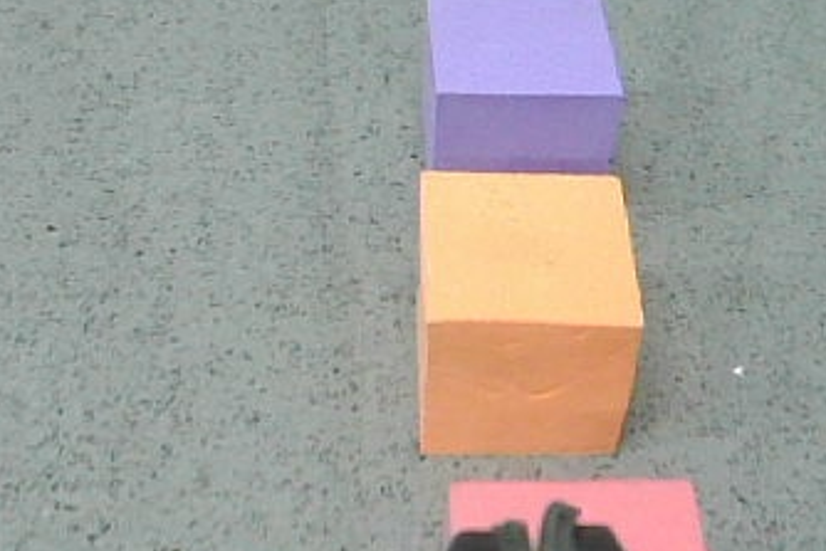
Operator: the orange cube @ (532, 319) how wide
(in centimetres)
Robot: Close to 5.9 centimetres.
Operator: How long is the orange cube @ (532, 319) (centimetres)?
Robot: It measures roughly 8.2 centimetres.
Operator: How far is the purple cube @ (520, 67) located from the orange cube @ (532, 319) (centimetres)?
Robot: About 11.0 centimetres.
